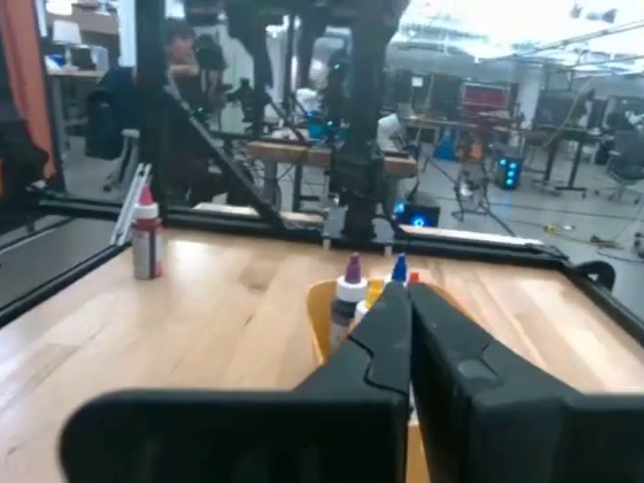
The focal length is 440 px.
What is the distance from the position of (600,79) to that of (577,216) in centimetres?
141.1

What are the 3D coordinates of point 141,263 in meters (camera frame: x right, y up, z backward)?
(-0.231, -0.028, -0.581)

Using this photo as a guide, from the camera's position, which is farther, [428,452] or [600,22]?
[600,22]

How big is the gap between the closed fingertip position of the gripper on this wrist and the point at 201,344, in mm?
379

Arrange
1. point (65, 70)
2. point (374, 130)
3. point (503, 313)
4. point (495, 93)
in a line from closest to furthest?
point (503, 313), point (374, 130), point (65, 70), point (495, 93)

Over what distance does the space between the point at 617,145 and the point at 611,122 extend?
24.8 cm

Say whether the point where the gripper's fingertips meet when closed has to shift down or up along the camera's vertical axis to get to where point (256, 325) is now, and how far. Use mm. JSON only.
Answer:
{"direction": "down", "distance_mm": 75}

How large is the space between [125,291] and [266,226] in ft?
0.961

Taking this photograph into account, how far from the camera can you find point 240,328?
48.6 cm

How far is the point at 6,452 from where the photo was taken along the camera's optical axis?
31.0 centimetres

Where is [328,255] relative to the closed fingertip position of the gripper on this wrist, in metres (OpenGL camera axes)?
(-0.008, -0.005, -0.620)

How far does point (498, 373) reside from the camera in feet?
0.202

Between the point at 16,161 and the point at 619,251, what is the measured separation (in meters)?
4.388

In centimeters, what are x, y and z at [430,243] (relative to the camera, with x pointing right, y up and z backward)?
(20.1, -0.3, -79.2)

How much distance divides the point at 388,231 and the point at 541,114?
4.299 meters

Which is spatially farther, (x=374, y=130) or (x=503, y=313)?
(x=374, y=130)

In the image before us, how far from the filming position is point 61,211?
0.819 metres

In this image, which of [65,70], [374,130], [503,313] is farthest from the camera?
[65,70]

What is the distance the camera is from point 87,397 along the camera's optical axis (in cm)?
36.5

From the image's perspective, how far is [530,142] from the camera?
14.318 feet

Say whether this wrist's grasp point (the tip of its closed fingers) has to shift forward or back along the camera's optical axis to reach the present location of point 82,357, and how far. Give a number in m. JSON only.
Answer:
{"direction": "forward", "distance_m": 0.309}

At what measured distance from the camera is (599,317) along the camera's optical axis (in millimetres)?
575

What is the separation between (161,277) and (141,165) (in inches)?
10.16

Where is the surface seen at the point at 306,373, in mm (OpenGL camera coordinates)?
(-14, -125, -415)

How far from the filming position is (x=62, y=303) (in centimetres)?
51.0

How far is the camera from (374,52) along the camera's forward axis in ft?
2.153

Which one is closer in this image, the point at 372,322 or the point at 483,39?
the point at 372,322
